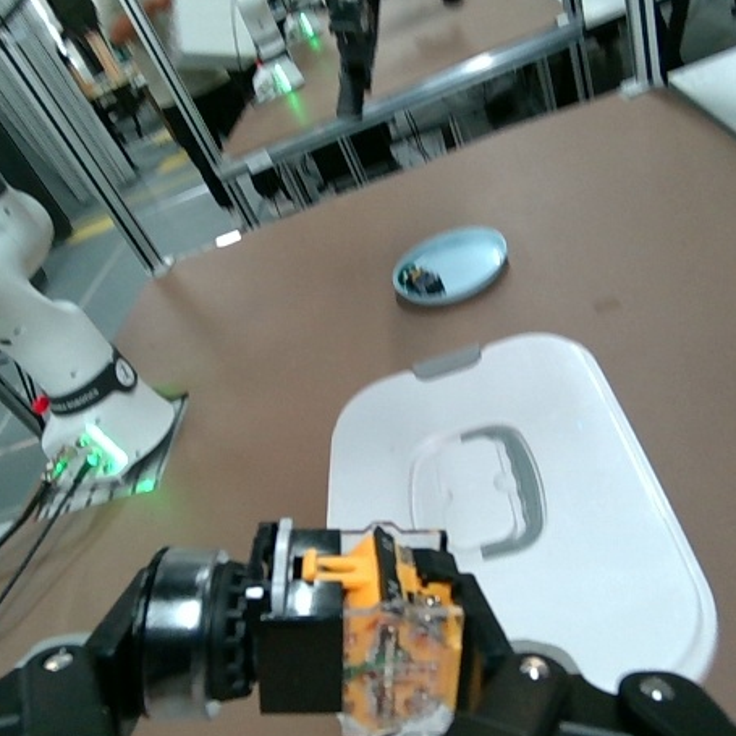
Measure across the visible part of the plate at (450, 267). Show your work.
Actual span ≈ 18.5 cm
Opposite edges: (394, 288), (505, 247)
Span in the image = sqrt((505 - 394)^2 + (288 - 247)^2) = 118 px
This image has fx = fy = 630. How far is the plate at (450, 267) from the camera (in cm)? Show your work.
Distance = focal length * actual span / span in the image = 630 * 18.5 / 118 = 98.8 cm
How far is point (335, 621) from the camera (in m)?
0.12
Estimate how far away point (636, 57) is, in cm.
125.0
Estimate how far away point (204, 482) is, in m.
0.83
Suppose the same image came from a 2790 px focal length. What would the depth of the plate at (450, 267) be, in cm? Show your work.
Distance = focal length * actual span / span in the image = 2790 * 18.5 / 118 = 437.4 cm
